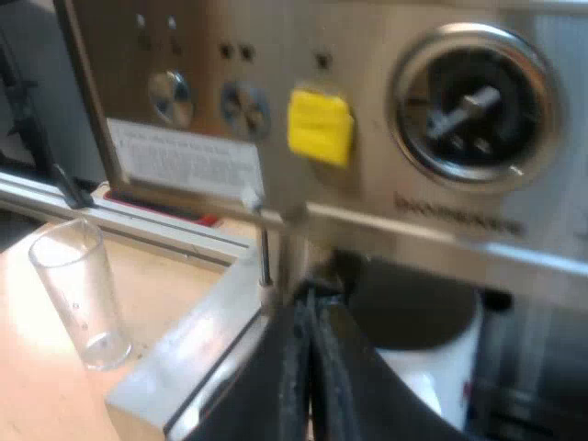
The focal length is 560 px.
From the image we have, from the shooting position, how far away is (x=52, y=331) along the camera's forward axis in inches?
19.70

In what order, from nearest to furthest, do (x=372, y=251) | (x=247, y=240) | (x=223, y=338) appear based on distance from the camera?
(x=372, y=251) → (x=223, y=338) → (x=247, y=240)

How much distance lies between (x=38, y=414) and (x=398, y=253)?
1.152 feet

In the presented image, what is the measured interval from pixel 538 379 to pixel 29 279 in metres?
0.472

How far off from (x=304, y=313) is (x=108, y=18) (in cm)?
14.5

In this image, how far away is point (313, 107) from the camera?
175 mm

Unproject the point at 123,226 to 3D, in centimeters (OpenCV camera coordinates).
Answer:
(-18.9, -0.4, 59.6)

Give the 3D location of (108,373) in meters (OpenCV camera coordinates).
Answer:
(-0.156, 0.115, 0.455)

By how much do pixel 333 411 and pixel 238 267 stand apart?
40.6cm

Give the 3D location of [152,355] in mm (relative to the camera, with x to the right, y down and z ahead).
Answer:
(-108, 90, 409)

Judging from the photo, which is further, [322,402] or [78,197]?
[78,197]

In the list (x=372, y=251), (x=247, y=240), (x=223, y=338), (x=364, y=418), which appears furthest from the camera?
(x=247, y=240)

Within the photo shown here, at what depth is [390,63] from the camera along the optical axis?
163 millimetres

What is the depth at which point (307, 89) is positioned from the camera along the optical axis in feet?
0.581

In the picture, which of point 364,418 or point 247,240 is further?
point 247,240

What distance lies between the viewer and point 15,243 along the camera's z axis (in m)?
0.631

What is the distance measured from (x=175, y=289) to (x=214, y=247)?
0.177 ft

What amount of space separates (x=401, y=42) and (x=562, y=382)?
9.75 inches

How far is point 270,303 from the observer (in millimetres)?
393

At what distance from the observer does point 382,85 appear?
0.548 ft

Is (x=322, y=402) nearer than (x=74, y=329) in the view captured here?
Yes

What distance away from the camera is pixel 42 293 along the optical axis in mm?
545

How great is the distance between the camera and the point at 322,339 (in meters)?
0.100
